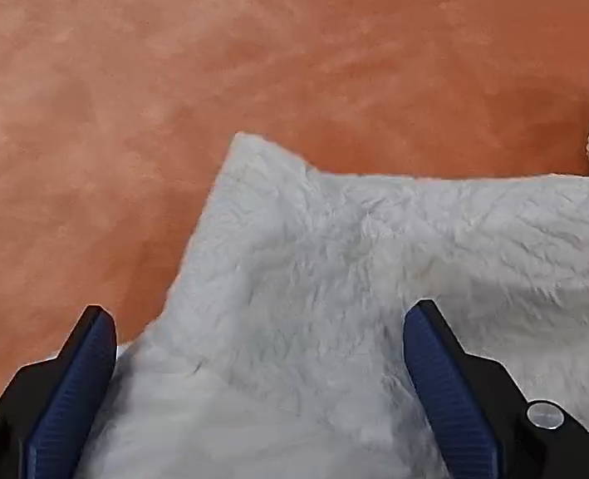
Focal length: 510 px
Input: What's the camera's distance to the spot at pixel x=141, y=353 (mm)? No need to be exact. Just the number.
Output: 117
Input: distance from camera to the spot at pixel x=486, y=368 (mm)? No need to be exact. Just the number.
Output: 93
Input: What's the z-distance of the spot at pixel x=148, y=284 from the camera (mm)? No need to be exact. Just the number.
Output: 155
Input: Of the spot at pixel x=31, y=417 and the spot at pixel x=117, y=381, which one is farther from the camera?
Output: spot at pixel x=117, y=381
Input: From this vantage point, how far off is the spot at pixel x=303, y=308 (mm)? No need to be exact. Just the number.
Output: 128
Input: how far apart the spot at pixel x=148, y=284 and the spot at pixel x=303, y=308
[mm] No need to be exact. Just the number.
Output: 55
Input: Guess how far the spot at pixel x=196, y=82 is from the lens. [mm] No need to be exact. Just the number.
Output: 208
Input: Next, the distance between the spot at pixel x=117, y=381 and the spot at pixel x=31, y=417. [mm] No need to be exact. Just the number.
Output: 34
